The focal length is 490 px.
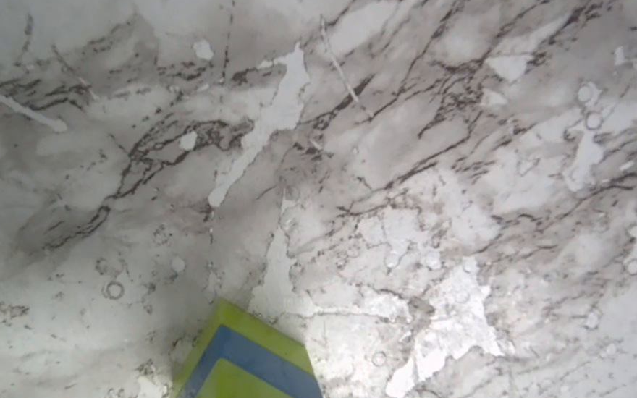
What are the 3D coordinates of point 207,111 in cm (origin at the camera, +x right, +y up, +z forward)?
(-2.9, 2.1, 12.4)

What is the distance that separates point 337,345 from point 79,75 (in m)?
0.099

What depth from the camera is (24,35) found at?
11.2cm

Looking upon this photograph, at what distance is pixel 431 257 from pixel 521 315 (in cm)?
3.3

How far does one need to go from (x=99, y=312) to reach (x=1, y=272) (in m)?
0.028

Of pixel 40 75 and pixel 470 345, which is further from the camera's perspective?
pixel 470 345

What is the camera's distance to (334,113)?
0.428ft

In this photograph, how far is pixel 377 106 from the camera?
0.434ft

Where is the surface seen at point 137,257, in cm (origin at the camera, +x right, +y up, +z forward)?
(-5.0, -1.5, 12.7)

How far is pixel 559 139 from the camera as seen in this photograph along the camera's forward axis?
0.471 feet

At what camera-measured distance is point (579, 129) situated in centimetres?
14.4

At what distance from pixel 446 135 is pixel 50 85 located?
0.103 meters

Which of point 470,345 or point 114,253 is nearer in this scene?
point 114,253

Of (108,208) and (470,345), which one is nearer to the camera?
(108,208)

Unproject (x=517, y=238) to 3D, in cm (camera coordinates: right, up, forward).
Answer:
(5.5, -1.1, 14.7)

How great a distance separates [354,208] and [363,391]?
5.3cm

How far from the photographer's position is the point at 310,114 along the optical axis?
129 mm

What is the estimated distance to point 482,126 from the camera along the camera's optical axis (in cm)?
13.9

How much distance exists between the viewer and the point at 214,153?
0.126 metres

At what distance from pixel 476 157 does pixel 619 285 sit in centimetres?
5.8

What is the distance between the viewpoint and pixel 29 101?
11.5 cm
